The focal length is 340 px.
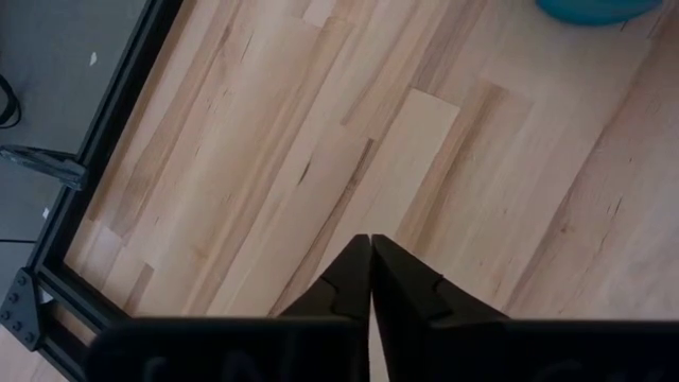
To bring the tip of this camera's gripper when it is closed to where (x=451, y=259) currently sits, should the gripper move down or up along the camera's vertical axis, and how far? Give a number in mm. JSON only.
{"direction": "down", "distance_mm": 30}

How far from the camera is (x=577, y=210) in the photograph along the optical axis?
238 millimetres

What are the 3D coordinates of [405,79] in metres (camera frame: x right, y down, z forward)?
(0.052, -0.094, 0.278)

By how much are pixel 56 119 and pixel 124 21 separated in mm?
1738

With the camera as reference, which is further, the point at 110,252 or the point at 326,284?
the point at 110,252

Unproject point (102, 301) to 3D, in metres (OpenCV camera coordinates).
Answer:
(-0.237, 0.106, 0.336)

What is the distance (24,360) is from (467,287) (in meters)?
0.452

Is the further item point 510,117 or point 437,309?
point 510,117

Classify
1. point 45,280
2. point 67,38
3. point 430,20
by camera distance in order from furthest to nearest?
1. point 67,38
2. point 45,280
3. point 430,20

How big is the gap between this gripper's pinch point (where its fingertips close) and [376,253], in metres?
0.020

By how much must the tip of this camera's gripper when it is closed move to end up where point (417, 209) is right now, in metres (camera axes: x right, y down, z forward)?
(0.048, -0.007, 0.158)

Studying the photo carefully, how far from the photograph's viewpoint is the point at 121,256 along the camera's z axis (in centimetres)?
34.4

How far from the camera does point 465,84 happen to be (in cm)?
26.4

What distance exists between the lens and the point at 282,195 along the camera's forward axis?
0.985 feet

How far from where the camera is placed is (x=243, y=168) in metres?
0.312

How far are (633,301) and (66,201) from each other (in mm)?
496

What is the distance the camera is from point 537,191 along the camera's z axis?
0.805ft

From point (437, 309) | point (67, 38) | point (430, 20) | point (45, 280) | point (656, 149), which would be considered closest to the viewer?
point (437, 309)

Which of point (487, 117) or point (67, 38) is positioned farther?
point (67, 38)

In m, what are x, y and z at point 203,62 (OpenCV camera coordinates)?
(-0.136, -0.130, 0.335)

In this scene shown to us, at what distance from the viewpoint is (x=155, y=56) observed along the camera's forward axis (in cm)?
35.0

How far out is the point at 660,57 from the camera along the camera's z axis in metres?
0.230

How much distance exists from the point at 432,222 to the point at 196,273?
0.218 meters

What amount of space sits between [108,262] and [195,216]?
0.374 ft

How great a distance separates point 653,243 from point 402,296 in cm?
25.0

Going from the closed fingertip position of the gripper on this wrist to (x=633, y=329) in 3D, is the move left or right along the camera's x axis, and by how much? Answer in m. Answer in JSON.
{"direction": "right", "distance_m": 0.020}

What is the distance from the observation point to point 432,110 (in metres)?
0.270
